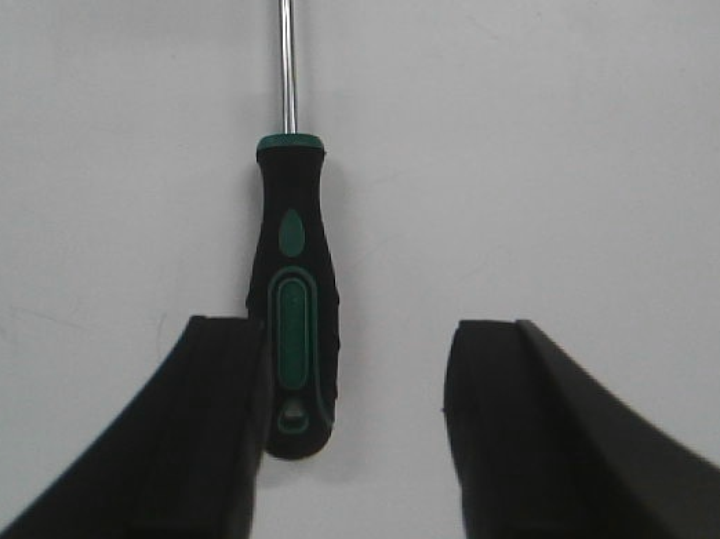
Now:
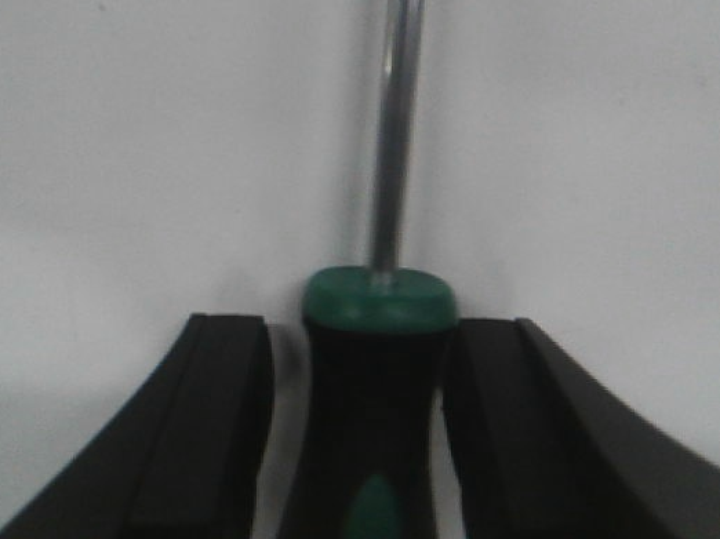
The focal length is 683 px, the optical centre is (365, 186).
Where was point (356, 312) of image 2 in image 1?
[291, 139]
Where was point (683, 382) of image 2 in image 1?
[464, 187]
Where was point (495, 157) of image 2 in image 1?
[353, 90]
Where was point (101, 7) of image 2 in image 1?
[165, 46]
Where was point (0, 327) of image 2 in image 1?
[125, 198]
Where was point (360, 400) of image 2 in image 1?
[297, 175]
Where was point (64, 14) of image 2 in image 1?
[149, 51]
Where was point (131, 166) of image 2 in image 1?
[183, 114]
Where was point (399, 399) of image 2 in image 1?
[314, 173]
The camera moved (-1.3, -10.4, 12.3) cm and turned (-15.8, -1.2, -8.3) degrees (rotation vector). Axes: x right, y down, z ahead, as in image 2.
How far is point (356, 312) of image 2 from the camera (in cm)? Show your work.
In image 1: (291, 139)
Lens distortion: small
Without the rotation = (291, 139) rotated by (15.8, 1.2, 8.3) degrees = (324, -68)
Parallax in y = -68 − 312 = -380 px
Pixels from centre = -68 − 186 = -254 px
Depth = (focal length × move down − pixels from centre × move ahead) / parallax = (683 × (-10.4) − (-254) × 12.3) / (-380) = (-7103.2 − (-3124.2)) / (-380) = -3979 / (-380) = 10.5 cm
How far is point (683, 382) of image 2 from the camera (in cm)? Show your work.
In image 1: (464, 187)
Lens distortion: small
Without the rotation = (464, 187) rotated by (15.8, 1.2, 8.3) degrees = (495, 10)
Parallax in y = 10 − 382 = -372 px
Pixels from centre = 10 − 186 = -176 px
Depth = (focal length × move down − pixels from centre × move ahead) / parallax = (683 × (-10.4) − (-176) × 12.3) / (-372) = (-7103.2 − (-2164.8)) / (-372) = -4938.4 / (-372) = 13.3 cm
